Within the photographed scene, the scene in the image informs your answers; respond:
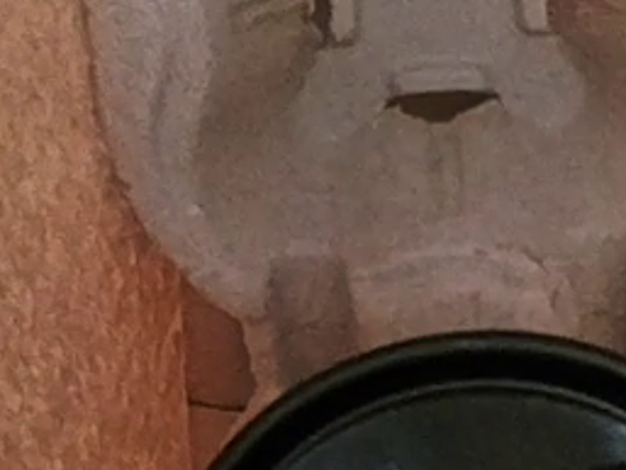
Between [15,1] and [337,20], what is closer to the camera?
[15,1]

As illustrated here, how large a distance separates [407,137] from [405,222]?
0.56 inches

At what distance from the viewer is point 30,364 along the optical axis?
111 mm

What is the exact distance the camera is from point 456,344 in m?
0.085

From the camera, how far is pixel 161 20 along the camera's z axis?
4.75 inches

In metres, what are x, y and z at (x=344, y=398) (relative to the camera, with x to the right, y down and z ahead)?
(0.003, 0.017, 0.087)

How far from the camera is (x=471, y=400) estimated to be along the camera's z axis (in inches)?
3.27

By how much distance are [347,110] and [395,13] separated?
1.8 cm

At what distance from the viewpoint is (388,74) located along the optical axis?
139mm

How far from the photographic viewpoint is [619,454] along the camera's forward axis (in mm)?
78

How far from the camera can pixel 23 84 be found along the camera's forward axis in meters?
0.107

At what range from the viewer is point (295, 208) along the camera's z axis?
5.56 inches

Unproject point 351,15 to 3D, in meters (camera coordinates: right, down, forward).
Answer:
(0.006, -0.036, 0.136)

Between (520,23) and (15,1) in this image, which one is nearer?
(15,1)

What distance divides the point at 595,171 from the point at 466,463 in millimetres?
68

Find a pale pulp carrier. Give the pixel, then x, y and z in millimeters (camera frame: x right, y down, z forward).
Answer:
(434, 8), at (20, -38, 135)

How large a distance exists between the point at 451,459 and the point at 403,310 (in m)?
0.057
